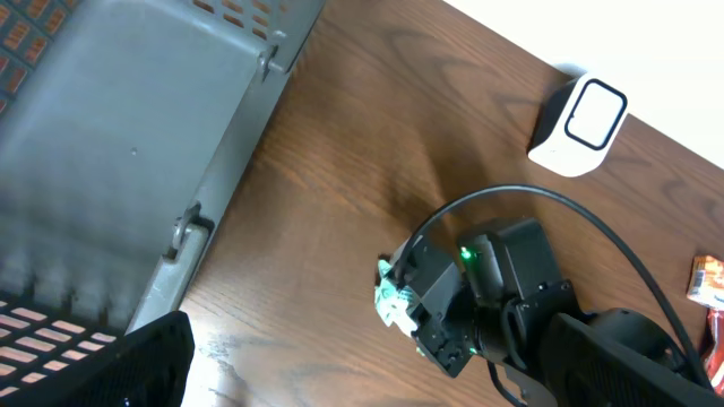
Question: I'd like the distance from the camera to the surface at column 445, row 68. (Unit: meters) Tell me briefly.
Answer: The camera sees the surface at column 445, row 68 at a depth of 0.56 meters.

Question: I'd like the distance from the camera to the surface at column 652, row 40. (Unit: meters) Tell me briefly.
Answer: The camera sees the surface at column 652, row 40 at a depth of 0.49 meters.

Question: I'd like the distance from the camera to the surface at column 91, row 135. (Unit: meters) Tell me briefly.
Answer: The camera sees the surface at column 91, row 135 at a depth of 0.43 meters.

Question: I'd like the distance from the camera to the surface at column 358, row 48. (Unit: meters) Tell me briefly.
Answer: The camera sees the surface at column 358, row 48 at a depth of 0.53 meters.

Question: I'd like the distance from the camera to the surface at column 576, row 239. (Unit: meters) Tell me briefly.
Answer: The camera sees the surface at column 576, row 239 at a depth of 0.57 meters.

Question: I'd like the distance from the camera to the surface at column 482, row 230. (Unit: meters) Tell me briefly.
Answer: The camera sees the surface at column 482, row 230 at a depth of 0.29 meters.

